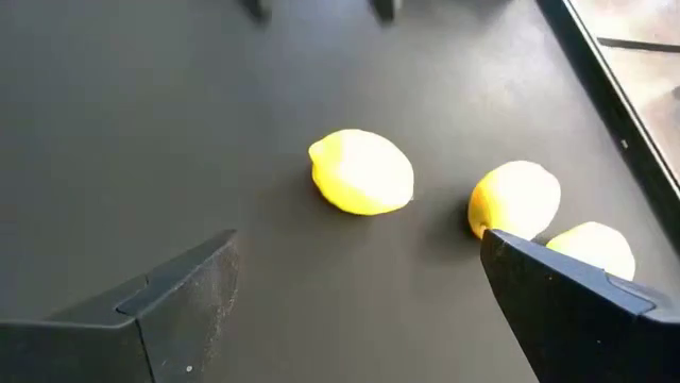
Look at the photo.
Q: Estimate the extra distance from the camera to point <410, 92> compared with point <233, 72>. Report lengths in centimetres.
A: Around 5.0 centimetres deeper.
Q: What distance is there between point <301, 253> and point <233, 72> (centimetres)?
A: My estimate is 14.4 centimetres.
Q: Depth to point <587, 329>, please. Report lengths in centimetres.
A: I'd say 6.9 centimetres.
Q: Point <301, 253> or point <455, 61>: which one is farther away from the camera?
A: Point <455, 61> is deeper.
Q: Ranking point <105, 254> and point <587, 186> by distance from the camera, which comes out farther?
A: Point <587, 186> is farther.
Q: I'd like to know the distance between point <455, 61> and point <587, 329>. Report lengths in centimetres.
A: I'd say 32.2 centimetres.
